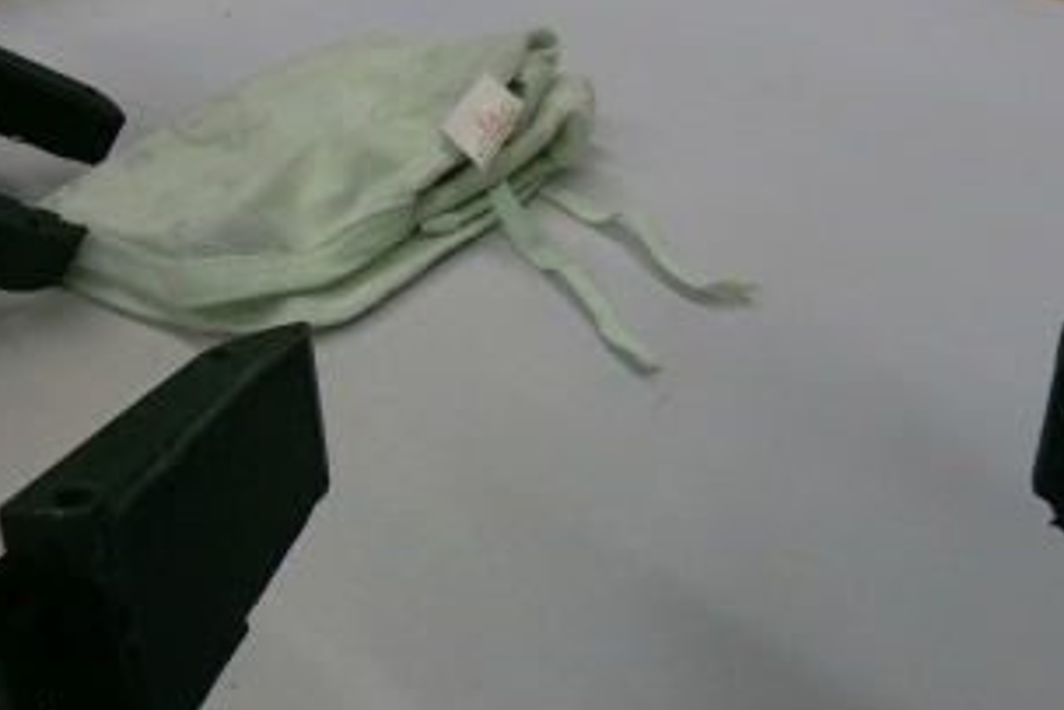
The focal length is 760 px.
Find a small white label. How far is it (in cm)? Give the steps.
Position in the image: (481, 117)
Endpoints: (464, 144), (506, 93)
Apparent size = sqrt((506 - 464)^2 + (144 - 93)^2) = 66 px
Actual size: about 1.8 cm
Depth = focal length * actual size / apparent size = 760 * 1.8 / 66 = 20.7 cm
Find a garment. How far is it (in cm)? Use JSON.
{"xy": [278, 211], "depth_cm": 20.8}
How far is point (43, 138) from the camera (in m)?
0.226
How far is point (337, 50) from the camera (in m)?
0.257
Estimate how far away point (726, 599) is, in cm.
14.4
